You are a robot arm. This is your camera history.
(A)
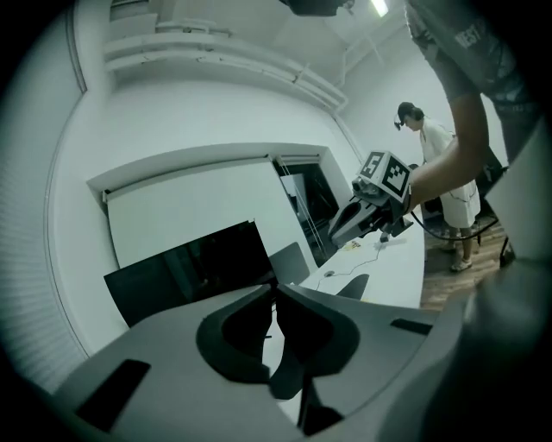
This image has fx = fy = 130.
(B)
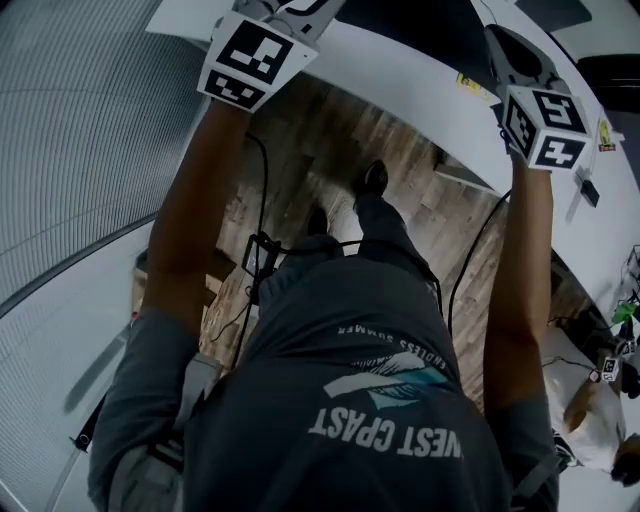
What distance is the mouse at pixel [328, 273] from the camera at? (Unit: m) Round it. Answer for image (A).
0.7 m
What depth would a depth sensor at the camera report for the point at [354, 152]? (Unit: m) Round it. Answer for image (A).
1.9 m
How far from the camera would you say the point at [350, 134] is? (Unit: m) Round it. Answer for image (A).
1.9 m
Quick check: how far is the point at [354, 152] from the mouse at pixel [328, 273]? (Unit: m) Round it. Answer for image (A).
2.2 m
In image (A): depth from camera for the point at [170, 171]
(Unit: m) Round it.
0.7 m
